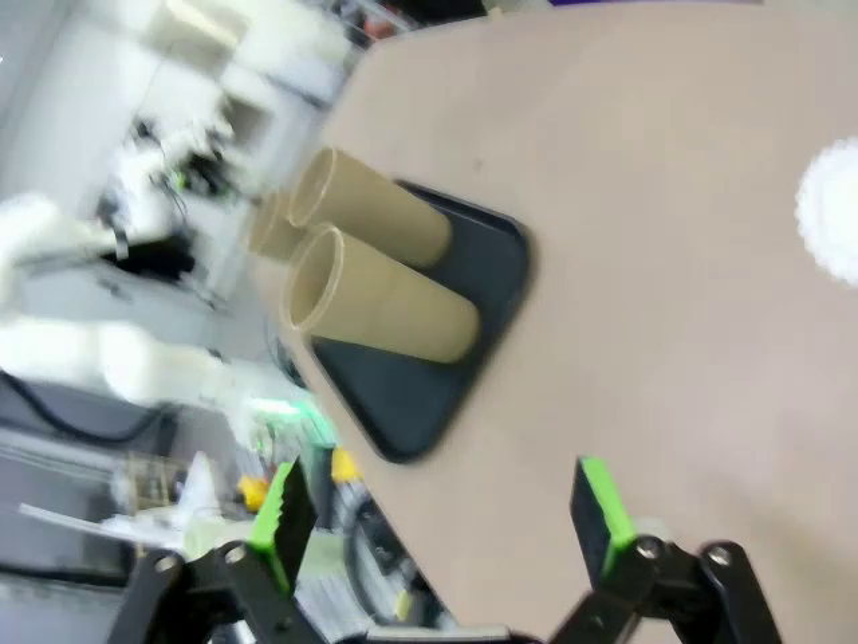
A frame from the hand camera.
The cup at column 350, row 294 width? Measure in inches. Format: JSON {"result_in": 2.8}
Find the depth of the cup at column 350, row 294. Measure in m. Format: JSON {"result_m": 0.348}
